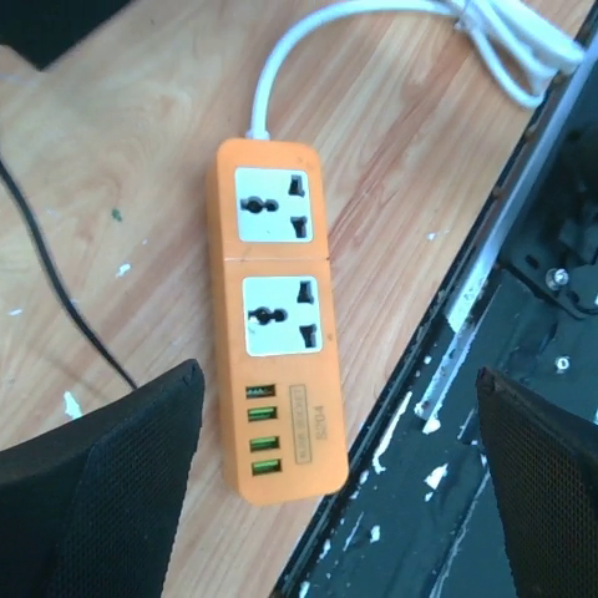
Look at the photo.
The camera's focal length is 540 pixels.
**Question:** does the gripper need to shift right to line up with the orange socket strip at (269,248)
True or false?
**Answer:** false

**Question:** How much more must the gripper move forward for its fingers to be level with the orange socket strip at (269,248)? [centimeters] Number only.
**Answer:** 8.9

